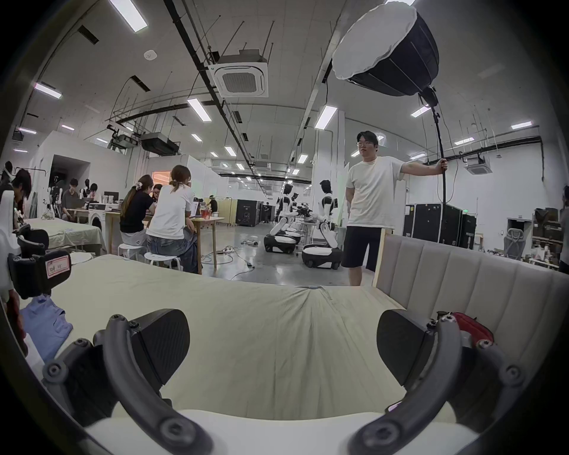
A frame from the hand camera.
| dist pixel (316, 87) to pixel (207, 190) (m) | 6.07 |
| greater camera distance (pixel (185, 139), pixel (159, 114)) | pixel (185, 139) |
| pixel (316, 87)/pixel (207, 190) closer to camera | pixel (316, 87) |
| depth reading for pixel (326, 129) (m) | 5.34 |
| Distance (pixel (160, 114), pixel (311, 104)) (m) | 6.15 |
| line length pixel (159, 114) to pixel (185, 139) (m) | 1.83 |
